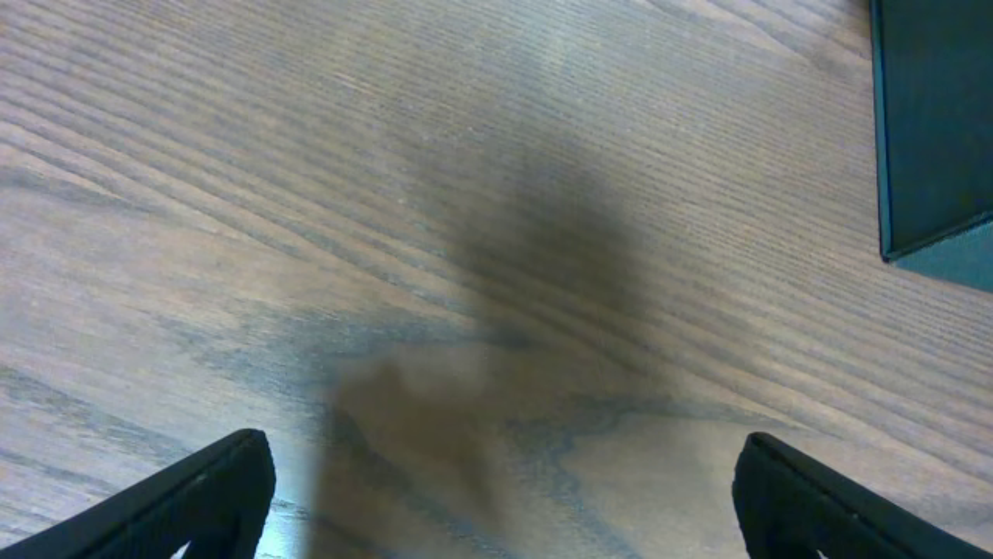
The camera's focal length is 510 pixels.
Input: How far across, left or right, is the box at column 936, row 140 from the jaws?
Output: 18.5 cm right
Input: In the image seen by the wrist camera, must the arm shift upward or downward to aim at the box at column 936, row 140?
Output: up
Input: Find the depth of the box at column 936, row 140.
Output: 21.2 cm
